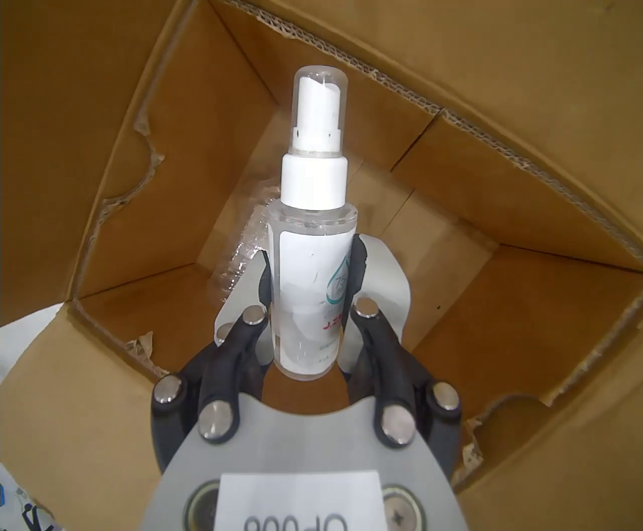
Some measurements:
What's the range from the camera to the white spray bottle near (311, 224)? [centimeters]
9.8 centimeters
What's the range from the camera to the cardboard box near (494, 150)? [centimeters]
11.3 centimeters
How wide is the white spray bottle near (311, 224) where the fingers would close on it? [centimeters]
3.9 centimeters
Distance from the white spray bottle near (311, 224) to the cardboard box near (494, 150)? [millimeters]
100 millimeters
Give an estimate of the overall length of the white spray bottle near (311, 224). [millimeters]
143 millimeters
